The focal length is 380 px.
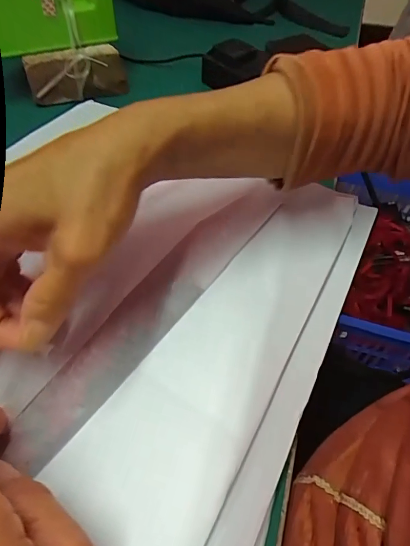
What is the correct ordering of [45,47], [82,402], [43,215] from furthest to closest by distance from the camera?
1. [45,47]
2. [82,402]
3. [43,215]

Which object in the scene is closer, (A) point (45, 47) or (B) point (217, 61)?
(A) point (45, 47)

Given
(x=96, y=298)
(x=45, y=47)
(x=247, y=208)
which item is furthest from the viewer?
(x=45, y=47)

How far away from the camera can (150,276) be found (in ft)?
0.81

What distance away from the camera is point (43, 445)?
0.652 feet

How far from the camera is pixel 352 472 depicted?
26.2 centimetres

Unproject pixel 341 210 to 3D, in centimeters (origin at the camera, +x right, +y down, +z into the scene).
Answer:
(11.2, -5.2, 31.8)

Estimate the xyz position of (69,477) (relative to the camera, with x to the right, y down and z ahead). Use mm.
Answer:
(-68, 102, 192)

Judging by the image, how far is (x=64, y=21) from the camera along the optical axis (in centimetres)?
40.4

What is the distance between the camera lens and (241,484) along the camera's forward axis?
19.5cm

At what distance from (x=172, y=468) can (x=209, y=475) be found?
0.02 meters

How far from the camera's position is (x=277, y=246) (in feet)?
0.95

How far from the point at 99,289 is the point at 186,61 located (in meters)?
0.39

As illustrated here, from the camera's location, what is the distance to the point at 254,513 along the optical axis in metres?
0.19

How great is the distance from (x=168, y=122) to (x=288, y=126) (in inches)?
2.98

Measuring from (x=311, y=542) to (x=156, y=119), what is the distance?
29.4cm

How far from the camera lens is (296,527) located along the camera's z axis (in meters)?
0.29

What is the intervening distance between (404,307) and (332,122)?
0.85 meters

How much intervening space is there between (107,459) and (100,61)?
1.324 ft

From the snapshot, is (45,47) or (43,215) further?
(45,47)

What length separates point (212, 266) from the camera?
0.27 meters

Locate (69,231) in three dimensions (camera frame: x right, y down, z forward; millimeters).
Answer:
(-56, -17, 158)

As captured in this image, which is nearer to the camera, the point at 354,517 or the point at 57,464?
the point at 57,464
